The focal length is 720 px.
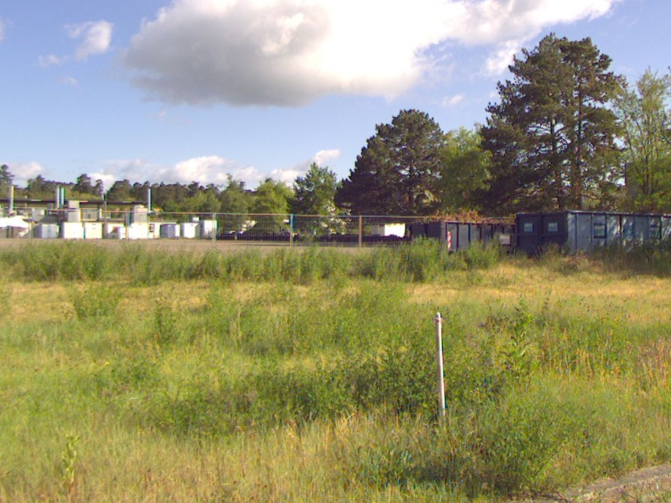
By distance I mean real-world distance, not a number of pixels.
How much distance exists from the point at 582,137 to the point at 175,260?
170ft

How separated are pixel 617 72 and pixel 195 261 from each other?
61676 mm

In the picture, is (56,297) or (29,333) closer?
(29,333)

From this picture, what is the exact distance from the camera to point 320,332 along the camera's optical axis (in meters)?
8.38

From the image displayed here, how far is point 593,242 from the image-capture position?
22.4 m

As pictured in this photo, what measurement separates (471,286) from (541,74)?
178 feet

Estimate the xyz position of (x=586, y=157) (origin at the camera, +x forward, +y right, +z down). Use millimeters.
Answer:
(58305, 20865, -7499)

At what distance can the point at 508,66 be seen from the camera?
66.1 meters

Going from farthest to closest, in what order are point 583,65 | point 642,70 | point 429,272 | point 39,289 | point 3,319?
point 583,65
point 642,70
point 429,272
point 39,289
point 3,319

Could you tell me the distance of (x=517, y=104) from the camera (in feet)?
204

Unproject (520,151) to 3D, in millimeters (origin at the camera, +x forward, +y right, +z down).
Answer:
(62140, 16330, -8447)

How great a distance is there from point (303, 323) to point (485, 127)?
2238 inches

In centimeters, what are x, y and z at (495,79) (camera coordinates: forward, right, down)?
(6330, 1443, -1487)

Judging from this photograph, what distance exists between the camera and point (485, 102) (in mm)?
64003

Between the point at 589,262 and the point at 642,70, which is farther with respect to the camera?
the point at 642,70

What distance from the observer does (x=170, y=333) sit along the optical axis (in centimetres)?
838

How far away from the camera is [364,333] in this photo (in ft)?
27.4

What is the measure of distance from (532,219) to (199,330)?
18279mm

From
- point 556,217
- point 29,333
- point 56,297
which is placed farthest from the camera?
point 556,217

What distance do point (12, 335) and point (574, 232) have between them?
1934 cm

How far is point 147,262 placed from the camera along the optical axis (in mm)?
15968

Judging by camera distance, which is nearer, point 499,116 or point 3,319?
point 3,319

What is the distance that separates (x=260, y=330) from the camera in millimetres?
8803
